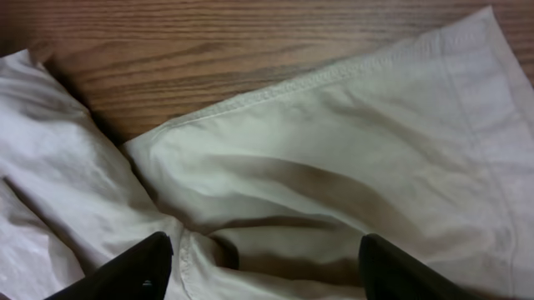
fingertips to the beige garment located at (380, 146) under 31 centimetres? yes
